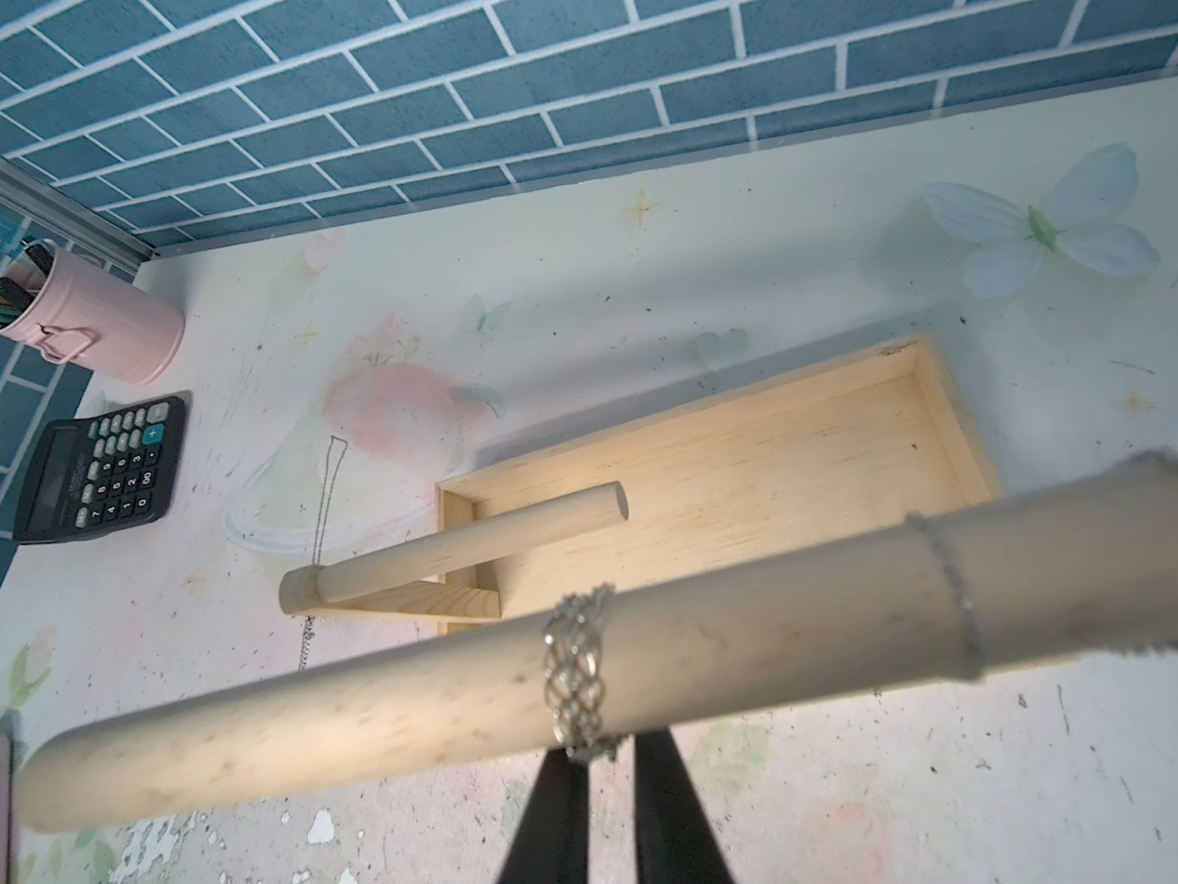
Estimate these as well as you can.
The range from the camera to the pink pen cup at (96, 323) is 20 in.
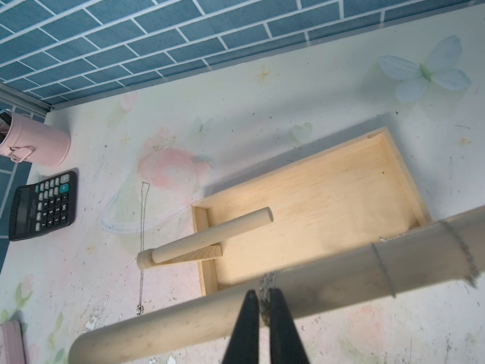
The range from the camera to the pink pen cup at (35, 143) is 21 in.
